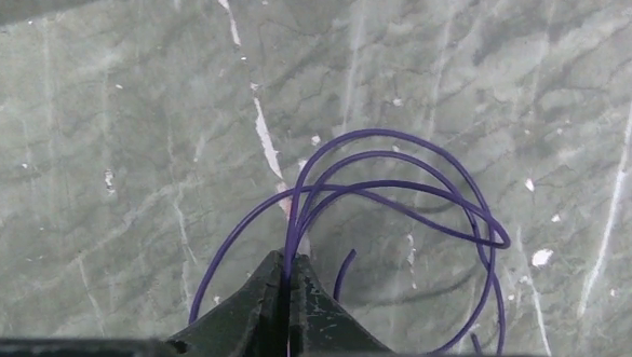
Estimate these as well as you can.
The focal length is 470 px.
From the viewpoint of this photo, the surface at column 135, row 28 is 0.132 meters away.
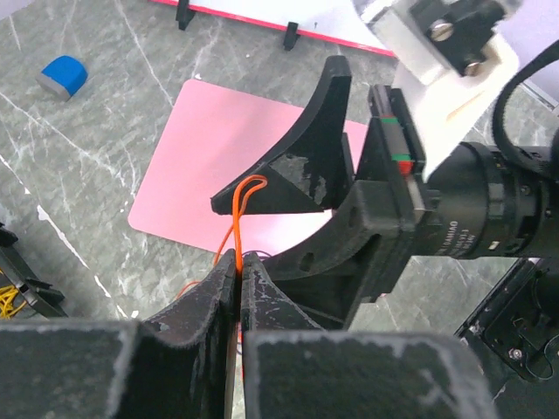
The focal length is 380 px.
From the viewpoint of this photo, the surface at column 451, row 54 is 0.122 meters away.
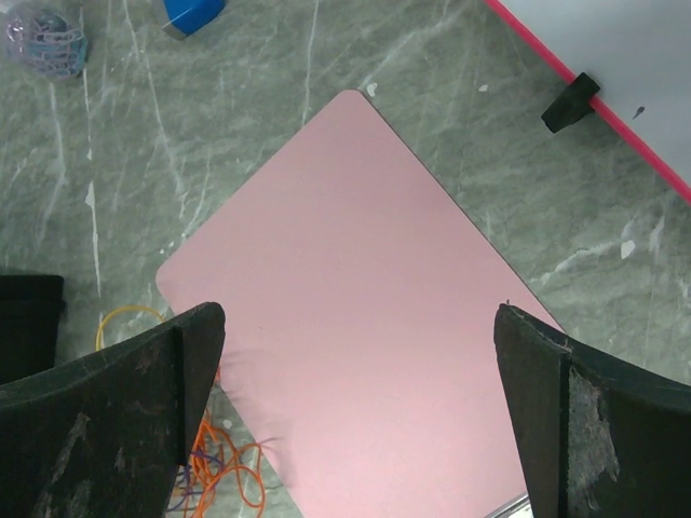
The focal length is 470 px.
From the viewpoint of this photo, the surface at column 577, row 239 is 0.274 meters away.
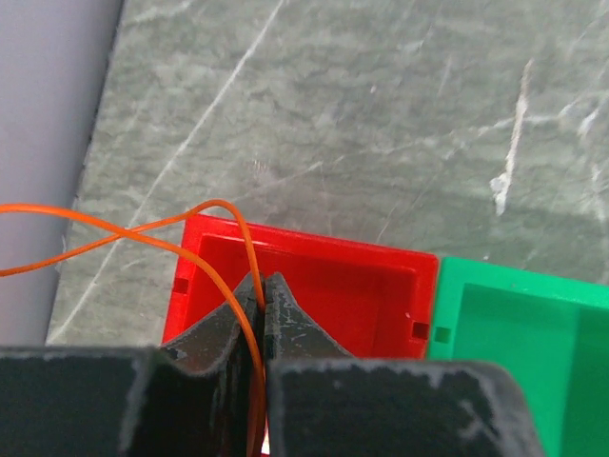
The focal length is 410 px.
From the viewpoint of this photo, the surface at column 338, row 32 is 0.281 meters away.
